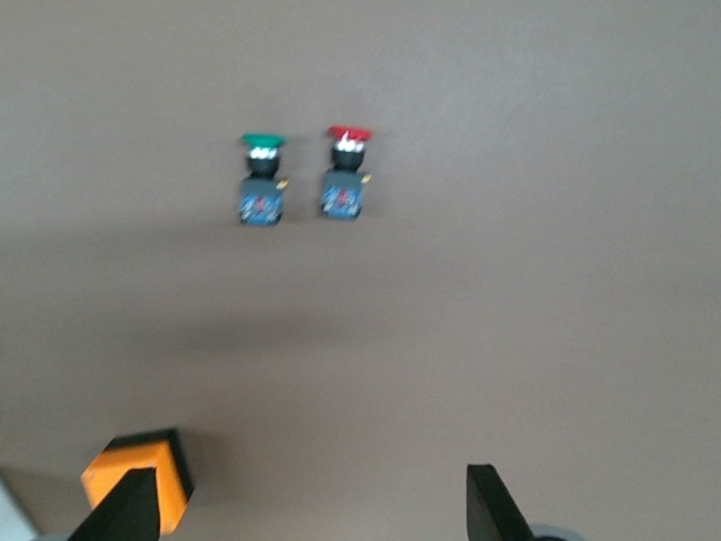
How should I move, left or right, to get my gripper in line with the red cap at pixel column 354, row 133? Right.
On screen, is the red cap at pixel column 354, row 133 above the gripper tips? Yes.
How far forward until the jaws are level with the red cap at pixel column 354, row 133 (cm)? Roughly 30.4 cm.
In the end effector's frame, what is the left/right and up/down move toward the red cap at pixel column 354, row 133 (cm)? Right: 1.9 cm, up: 15.4 cm.
